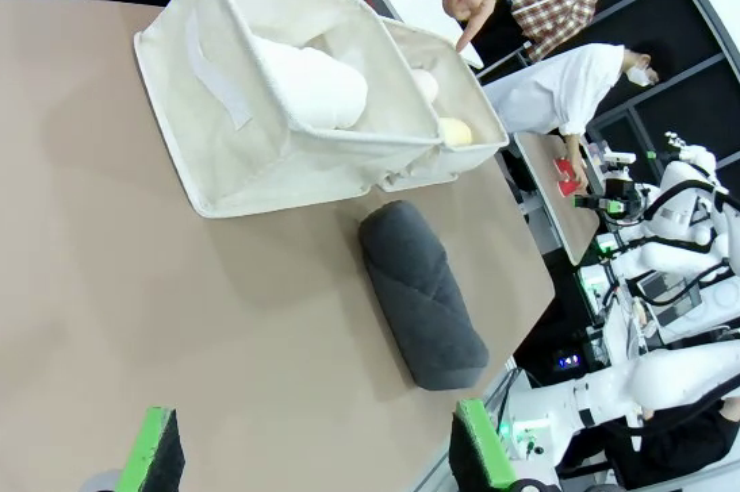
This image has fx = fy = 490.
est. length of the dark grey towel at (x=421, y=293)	21.5cm
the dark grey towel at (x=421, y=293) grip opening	9.0cm
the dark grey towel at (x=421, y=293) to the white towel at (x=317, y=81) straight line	25.3cm
